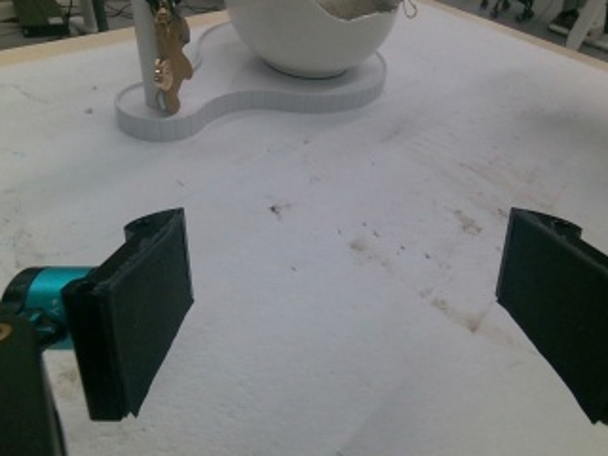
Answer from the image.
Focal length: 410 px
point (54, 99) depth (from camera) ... 11 inches.
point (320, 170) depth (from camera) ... 11 inches.
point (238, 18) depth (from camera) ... 12 inches.
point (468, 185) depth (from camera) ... 11 inches.
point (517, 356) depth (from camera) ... 7 inches.
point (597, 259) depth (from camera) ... 3 inches.
